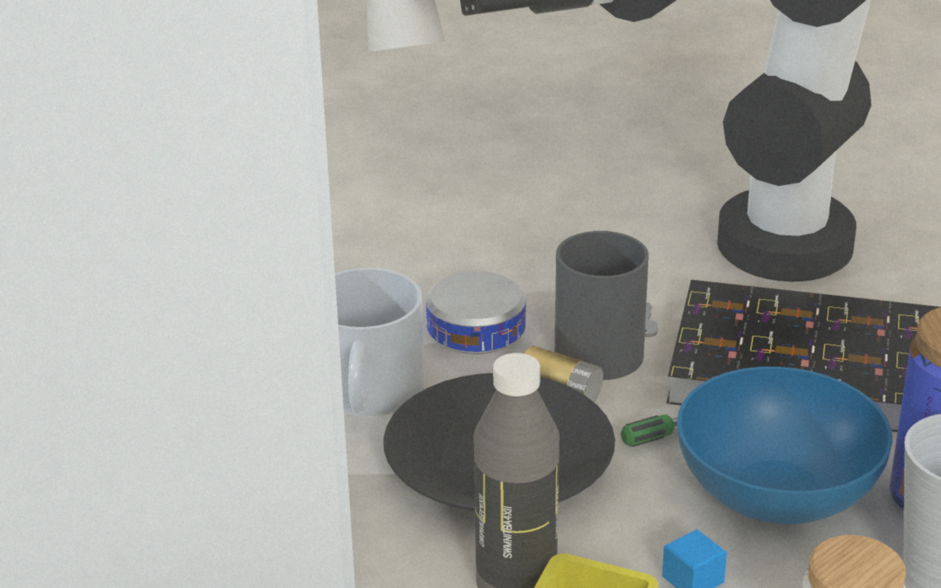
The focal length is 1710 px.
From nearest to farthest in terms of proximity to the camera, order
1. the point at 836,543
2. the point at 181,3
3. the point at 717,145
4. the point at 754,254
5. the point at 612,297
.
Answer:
1. the point at 181,3
2. the point at 836,543
3. the point at 612,297
4. the point at 754,254
5. the point at 717,145

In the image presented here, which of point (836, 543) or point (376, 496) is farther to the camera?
point (376, 496)

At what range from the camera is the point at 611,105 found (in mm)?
1838

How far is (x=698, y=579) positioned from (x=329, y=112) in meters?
0.83

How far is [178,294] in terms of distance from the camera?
3.332ft

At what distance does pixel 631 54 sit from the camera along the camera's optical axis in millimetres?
1951

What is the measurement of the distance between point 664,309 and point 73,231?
25.44 inches

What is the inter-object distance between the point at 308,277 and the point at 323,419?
105mm

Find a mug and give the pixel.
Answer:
[600, 303]

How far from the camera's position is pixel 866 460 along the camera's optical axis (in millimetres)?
1264

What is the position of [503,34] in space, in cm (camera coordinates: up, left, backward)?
(30.4, -3.9, -200.2)

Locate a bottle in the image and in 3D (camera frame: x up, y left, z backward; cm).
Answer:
[515,479], at (-12.1, -2.9, -111.3)

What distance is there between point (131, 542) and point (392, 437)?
255 millimetres

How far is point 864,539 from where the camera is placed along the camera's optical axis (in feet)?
3.55

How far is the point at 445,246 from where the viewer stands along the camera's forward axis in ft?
5.21

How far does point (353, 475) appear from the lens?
1.30 m

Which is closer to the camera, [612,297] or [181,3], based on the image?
[181,3]

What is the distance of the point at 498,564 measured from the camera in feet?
3.79

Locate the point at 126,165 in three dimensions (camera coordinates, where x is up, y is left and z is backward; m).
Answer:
(0.073, 0.195, -0.968)
